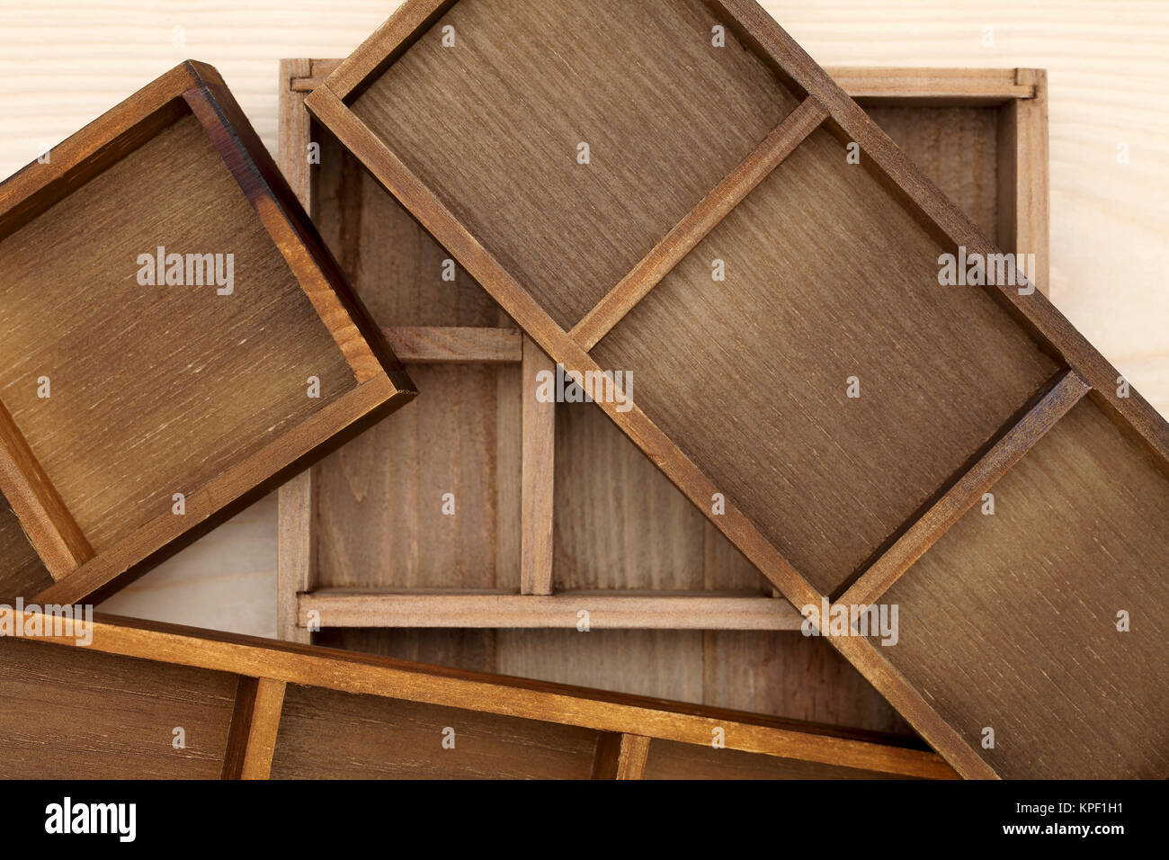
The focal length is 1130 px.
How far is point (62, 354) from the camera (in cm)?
34.7
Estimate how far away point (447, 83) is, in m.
0.34
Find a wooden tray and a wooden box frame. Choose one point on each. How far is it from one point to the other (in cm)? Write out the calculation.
Wooden tray: pixel (589, 505), depth ≈ 37.5 cm
Wooden box frame: pixel (618, 609), depth ≈ 35.4 cm
Gap in the image plane ≈ 3.2 cm
Depth gap = 37.5 - 35.4 = 2.1 cm
Straight-line distance = sqrt(gap in the image plane^2 + depth gap^2) = sqrt(3.2^2 + 2.1^2) = 3.8 cm
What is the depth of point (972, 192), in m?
0.38
